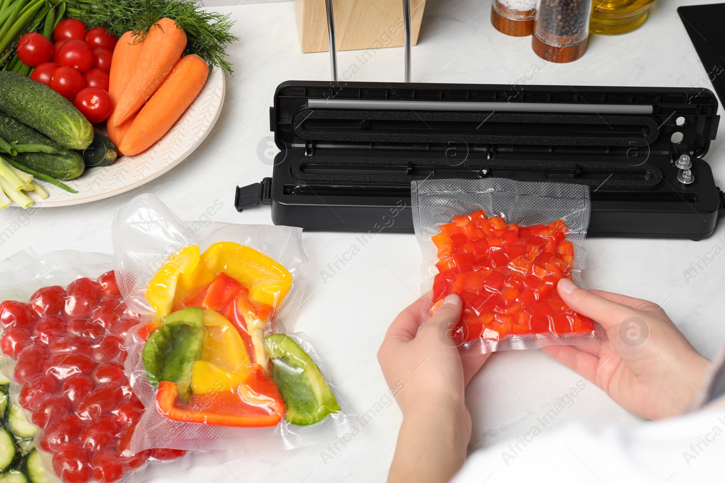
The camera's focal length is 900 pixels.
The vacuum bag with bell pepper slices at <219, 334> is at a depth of 0.653 m.
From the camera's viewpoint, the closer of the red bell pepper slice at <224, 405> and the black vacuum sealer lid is the red bell pepper slice.
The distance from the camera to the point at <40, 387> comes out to 0.614 m.
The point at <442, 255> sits 0.692 m from the camera.
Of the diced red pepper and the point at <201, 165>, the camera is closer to the diced red pepper.
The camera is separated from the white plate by 0.767 m.
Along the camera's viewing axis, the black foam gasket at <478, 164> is 0.735 m out.
